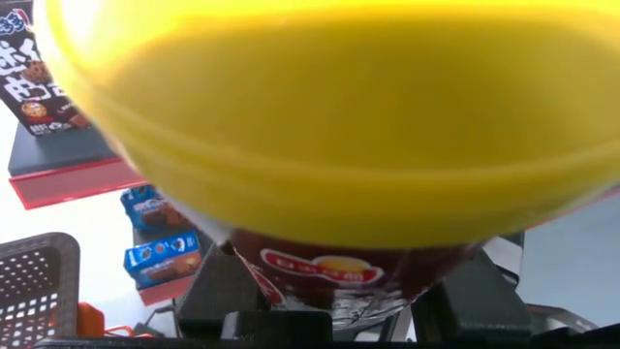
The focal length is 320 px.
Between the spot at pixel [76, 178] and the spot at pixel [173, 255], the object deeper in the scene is the spot at pixel [173, 255].
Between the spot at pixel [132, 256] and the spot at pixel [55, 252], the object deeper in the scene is the spot at pixel [132, 256].
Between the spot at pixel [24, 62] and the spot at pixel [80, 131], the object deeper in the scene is the spot at pixel [80, 131].
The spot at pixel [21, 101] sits 0.340 meters from the camera.
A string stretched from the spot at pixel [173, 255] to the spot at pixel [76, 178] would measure 0.310 meters.
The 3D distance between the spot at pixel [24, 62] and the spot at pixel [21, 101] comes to 0.048 meters.
